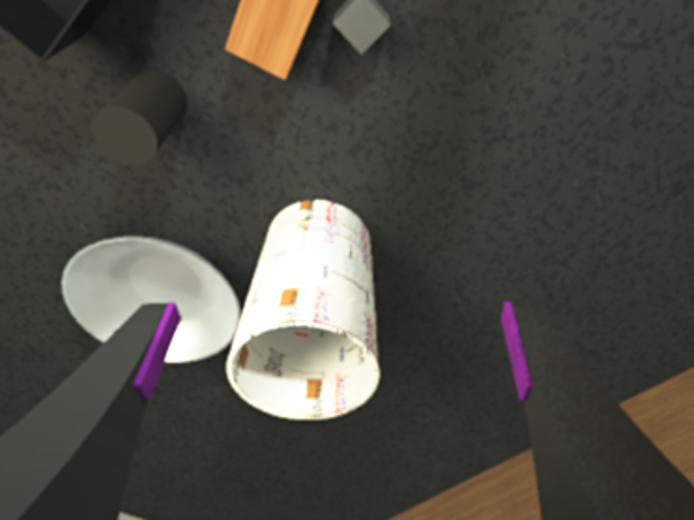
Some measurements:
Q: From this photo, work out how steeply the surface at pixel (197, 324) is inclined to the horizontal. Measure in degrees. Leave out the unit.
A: 38
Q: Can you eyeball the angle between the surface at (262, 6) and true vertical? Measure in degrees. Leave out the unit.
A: 90
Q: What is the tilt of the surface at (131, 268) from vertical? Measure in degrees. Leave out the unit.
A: 87
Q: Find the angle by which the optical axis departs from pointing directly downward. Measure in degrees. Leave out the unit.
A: 38
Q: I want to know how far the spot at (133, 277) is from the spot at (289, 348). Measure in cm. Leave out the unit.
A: 20.6
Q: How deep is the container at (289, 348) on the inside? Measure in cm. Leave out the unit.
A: 17.1
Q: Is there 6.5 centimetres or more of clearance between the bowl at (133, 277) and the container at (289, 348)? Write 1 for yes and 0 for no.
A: 0
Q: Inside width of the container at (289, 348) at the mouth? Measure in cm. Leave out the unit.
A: 11.2
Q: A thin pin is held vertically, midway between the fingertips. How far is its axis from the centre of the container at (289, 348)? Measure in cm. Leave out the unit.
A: 23.8
